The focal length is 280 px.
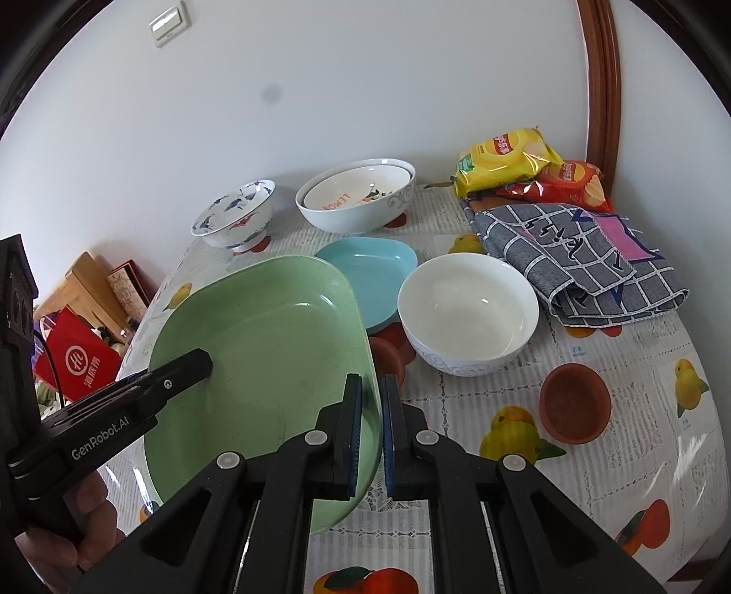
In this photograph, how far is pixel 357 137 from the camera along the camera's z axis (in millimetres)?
462

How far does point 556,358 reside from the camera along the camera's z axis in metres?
0.233

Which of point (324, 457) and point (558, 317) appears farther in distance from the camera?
point (558, 317)

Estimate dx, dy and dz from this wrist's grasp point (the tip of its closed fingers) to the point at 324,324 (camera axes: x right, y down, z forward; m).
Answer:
(-0.027, -0.029, 0.024)

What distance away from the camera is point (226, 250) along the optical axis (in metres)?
0.504

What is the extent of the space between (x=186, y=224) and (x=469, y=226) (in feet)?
2.139

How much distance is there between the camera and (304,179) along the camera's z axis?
52.3 centimetres

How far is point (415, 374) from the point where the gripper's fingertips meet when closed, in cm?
13.9

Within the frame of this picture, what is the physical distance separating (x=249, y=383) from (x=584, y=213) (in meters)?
0.423

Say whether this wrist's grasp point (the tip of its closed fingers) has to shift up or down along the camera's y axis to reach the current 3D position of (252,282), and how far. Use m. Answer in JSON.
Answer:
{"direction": "up", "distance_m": 0.055}

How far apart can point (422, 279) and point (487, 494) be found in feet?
0.721

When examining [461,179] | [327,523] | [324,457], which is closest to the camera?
[324,457]

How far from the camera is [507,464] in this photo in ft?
0.205

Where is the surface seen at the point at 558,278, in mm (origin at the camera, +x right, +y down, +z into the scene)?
(168, -30, 212)

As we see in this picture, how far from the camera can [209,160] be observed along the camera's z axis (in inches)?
18.59

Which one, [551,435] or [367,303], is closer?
[551,435]

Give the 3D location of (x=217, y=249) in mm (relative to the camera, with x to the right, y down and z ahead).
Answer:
(-321, -129, 516)

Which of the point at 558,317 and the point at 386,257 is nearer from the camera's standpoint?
the point at 558,317

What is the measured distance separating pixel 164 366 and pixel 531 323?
0.857 feet

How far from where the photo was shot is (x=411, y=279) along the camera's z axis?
0.259m

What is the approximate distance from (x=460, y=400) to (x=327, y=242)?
31.3 centimetres

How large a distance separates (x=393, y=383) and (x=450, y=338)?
176 millimetres

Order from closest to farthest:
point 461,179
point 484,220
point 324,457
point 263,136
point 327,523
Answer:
point 324,457, point 327,523, point 484,220, point 461,179, point 263,136

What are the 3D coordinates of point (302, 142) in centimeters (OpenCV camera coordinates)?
(-13.4, -32.9, 46.5)

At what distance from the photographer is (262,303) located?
0.553ft

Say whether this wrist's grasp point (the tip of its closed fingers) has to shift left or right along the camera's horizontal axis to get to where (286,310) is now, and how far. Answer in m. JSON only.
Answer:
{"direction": "left", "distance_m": 0.052}

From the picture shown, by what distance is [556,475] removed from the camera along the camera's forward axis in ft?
0.539
